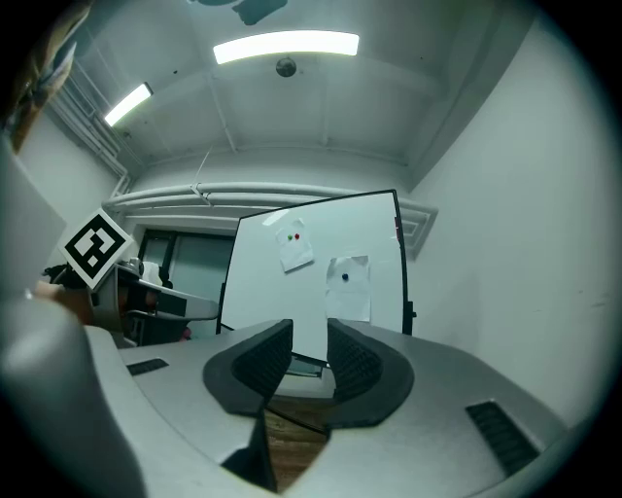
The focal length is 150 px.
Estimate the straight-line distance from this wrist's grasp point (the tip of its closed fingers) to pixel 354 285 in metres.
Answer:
0.61

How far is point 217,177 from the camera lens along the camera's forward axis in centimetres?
197.3

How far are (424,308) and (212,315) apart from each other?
1952 millimetres

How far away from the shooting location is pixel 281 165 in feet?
6.61

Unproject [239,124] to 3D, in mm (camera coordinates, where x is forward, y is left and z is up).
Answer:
(1734, 1079, 1833)

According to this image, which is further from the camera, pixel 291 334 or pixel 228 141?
pixel 228 141

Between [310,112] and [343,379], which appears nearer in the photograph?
[343,379]

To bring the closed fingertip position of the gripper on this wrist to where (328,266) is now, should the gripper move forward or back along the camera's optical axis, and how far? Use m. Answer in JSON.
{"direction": "forward", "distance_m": 0.639}

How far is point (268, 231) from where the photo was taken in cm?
101.1

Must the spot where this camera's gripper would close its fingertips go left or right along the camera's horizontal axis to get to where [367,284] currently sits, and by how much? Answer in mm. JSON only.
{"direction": "right", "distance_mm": 269}

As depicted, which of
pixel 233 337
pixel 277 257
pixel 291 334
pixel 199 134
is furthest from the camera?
pixel 199 134

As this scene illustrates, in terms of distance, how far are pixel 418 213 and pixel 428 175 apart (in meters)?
0.63

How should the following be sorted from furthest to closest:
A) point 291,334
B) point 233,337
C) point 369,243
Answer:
1. point 369,243
2. point 291,334
3. point 233,337

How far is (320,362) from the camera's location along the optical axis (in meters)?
0.60

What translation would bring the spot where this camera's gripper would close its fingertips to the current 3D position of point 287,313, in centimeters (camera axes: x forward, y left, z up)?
(64.6, 12.0, -31.7)

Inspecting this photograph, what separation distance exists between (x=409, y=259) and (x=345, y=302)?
167.5cm

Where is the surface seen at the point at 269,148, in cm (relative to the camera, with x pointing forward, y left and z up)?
(212.2, 67.4, 160.3)

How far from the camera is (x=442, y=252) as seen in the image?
4.032ft

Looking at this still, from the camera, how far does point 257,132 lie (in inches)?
74.42

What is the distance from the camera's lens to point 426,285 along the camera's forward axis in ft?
4.64

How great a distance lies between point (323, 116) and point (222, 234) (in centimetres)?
223.3

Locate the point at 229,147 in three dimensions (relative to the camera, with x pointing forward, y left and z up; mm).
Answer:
(2143, 1439, 1752)

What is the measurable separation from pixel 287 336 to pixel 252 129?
2.69 meters

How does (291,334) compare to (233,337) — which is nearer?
(233,337)

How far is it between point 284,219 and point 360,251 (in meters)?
0.55

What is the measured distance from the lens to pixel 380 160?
210.4 cm

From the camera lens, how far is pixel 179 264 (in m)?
1.99
